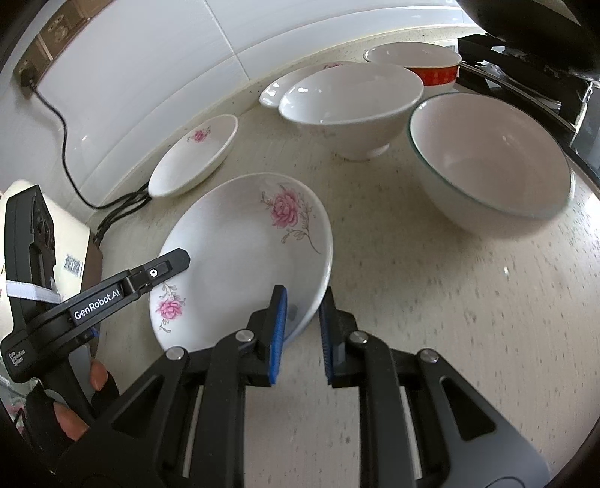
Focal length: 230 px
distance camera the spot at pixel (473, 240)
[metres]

0.120

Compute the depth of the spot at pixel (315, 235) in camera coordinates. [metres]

0.132

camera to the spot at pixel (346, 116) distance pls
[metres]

0.184

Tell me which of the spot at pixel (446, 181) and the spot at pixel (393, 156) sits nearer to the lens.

spot at pixel (446, 181)

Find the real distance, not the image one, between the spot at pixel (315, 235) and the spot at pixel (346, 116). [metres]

0.123

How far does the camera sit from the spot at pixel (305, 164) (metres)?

0.210

